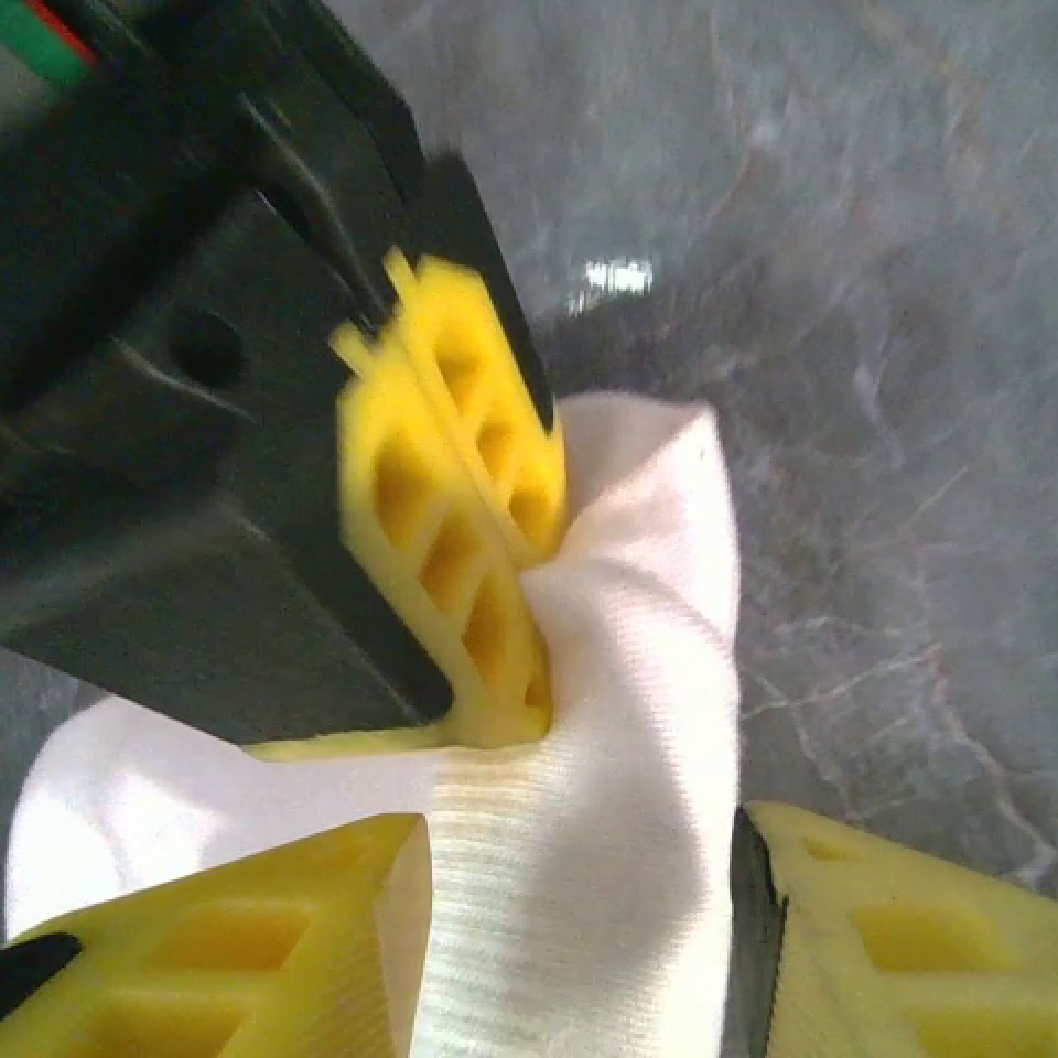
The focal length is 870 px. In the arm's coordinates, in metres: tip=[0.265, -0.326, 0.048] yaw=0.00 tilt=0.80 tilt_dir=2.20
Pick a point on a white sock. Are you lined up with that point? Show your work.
White sock: pixel (618, 574)
Where the gripper would land if it went straight down: (651, 827)
Offset right in the image ≈ -0.002 m
Offset up in the image ≈ 0.032 m
Image right, in the arm's axes = (cos(yaw), sin(yaw)) = (cos(0.00), sin(0.00)) = (1.000, 0.000)
Image up, in the arm's axes = (-sin(yaw), cos(yaw)) = (0.000, 1.000)
Move = offset right * image right + offset up * image up = -0.002 * (1.000, 0.000) + 0.032 * (0.000, 1.000) = (-0.002, 0.032) m
Target = tip + move = (0.265, -0.326) + (-0.002, 0.032) = (0.263, -0.294) m
Distance to move = sqrt((-0.002)^2 + 0.032^2) = 0.032 m
Lined up (within 0.02 m)? 0.032 >= 0.02, so no
